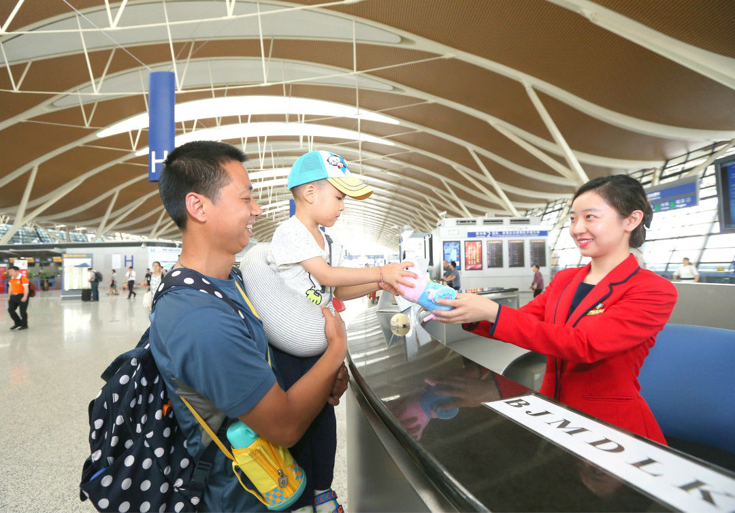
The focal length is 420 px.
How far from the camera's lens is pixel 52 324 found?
11914mm

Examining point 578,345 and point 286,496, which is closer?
point 286,496

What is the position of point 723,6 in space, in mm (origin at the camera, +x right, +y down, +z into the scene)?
(7874, -5538, 9367)

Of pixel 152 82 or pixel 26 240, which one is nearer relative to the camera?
pixel 152 82

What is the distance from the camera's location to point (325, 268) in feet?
5.73

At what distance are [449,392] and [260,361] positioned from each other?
0.57m

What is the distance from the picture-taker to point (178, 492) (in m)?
1.10

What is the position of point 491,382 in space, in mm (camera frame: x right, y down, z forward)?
(399, 406, 1359)

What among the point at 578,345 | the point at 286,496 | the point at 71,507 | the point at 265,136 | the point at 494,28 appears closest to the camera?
the point at 286,496

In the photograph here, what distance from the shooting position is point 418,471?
99cm

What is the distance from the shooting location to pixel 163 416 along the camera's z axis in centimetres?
112

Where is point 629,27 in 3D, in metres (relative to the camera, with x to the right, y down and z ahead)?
(6.43, -5.63, 10.40)

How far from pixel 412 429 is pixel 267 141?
30033 millimetres

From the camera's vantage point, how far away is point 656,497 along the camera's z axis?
67 cm

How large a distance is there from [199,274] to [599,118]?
59.8 ft

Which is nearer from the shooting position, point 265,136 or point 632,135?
point 632,135

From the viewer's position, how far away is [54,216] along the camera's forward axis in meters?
34.0

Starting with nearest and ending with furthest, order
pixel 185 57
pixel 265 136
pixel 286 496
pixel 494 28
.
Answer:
1. pixel 286 496
2. pixel 494 28
3. pixel 185 57
4. pixel 265 136

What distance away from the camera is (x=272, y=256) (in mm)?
1690

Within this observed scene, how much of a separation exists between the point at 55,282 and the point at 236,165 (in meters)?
40.1

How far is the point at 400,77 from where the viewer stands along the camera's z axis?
17.2 metres

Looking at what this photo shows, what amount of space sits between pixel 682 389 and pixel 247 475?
1.94 meters

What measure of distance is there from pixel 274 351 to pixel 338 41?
15.4m
